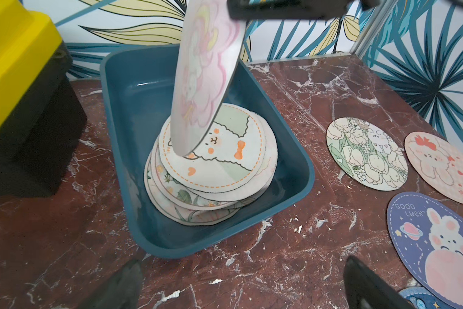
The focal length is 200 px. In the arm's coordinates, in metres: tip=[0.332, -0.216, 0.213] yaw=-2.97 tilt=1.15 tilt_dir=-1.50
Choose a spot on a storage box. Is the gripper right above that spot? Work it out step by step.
Storage box: pixel (203, 242)
Where the gripper would land: (207, 300)
Gap right in the image ≈ -0.014 m
Gap up in the image ≈ 0.042 m
Image right, in the arm's axes = (cos(yaw), sin(yaw)) = (cos(-2.97), sin(-2.97)) = (-0.985, -0.171)
Image up, in the arm's axes = (-sin(yaw), cos(yaw)) = (0.171, -0.985)
Move = gap right × image right + gap up × image up = -0.014 × (-0.985, -0.171) + 0.042 × (0.171, -0.985) = (0.021, -0.039) m
Goal = tip + move = (0.332, -0.216) + (0.021, -0.039) = (0.353, -0.255) m
Length of the move = √(0.021² + (-0.039)²) = 0.044 m
Lined up (within 0.02 m)? 0.044 ≥ 0.02, so no
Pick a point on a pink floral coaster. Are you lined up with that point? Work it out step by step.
Pink floral coaster: pixel (203, 62)
Where the gripper would land: (207, 300)
Gap right in the image ≈ -0.034 m
Gap up in the image ≈ 0.147 m
Image right, in the arm's axes = (cos(yaw), sin(yaw)) = (cos(-2.97), sin(-2.97)) = (-0.985, -0.171)
Image up, in the arm's axes = (-sin(yaw), cos(yaw)) = (0.171, -0.985)
Move = gap right × image right + gap up × image up = -0.034 × (-0.985, -0.171) + 0.147 × (0.171, -0.985) = (0.059, -0.139) m
Goal = tip + move = (0.332, -0.216) + (0.059, -0.139) = (0.391, -0.355) m
Length of the move = √(0.059² + (-0.139)²) = 0.151 m
Lined up (within 0.02 m)? 0.151 ≥ 0.02, so no
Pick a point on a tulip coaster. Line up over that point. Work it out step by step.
Tulip coaster: pixel (364, 154)
Where the gripper would land: (207, 300)
Gap right in the image ≈ 0.308 m
Gap up in the image ≈ 0.241 m
Image right, in the arm's axes = (cos(yaw), sin(yaw)) = (cos(-2.97), sin(-2.97)) = (-0.985, -0.171)
Image up, in the arm's axes = (-sin(yaw), cos(yaw)) = (0.171, -0.985)
Move = gap right × image right + gap up × image up = 0.308 × (-0.985, -0.171) + 0.241 × (0.171, -0.985) = (-0.262, -0.290) m
Goal = tip + move = (0.332, -0.216) + (-0.262, -0.290) = (0.070, -0.506) m
Length of the move = √((-0.262)² + (-0.290)²) = 0.391 m
Lined up before the move (within 0.02 m)? 0.391 ≥ 0.02, so no
